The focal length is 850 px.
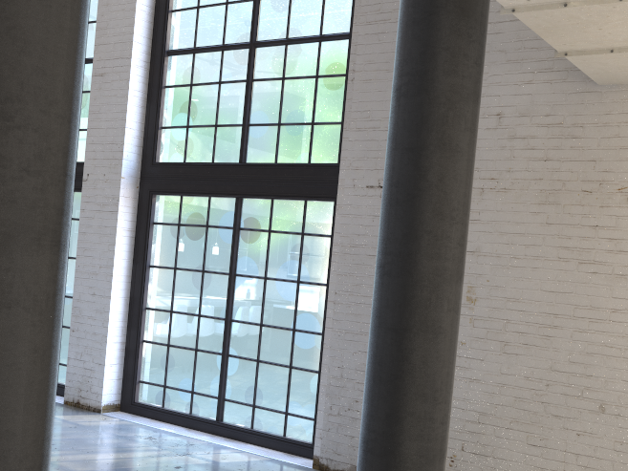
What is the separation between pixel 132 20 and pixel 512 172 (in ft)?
13.7

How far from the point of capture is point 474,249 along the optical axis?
245 inches

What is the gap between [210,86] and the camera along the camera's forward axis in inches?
319

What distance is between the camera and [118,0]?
27.6ft

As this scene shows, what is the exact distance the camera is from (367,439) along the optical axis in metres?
4.99

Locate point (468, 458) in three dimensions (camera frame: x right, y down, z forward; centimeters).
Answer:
(111, 160, 611)

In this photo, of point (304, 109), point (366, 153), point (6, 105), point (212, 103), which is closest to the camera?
point (6, 105)

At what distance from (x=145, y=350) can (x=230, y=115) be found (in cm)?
246

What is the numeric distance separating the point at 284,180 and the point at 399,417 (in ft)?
10.2

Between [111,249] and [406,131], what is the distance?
164 inches

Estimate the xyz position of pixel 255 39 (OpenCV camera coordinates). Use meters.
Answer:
(-0.54, -1.79, 7.83)

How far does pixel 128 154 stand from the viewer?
829 centimetres

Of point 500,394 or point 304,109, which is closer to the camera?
point 500,394

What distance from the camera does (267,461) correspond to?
22.5 ft

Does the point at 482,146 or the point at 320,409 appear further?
the point at 320,409

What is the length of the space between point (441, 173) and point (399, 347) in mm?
1025

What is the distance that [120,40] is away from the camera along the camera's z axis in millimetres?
8353

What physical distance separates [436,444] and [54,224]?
3.12 metres

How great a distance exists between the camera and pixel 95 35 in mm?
8559

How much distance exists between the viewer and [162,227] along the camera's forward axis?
8.31 m

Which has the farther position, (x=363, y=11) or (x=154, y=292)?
(x=154, y=292)

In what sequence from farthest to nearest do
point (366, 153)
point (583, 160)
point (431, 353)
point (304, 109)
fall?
point (304, 109), point (366, 153), point (583, 160), point (431, 353)

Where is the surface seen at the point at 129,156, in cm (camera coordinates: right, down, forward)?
(-182, -78, 830)
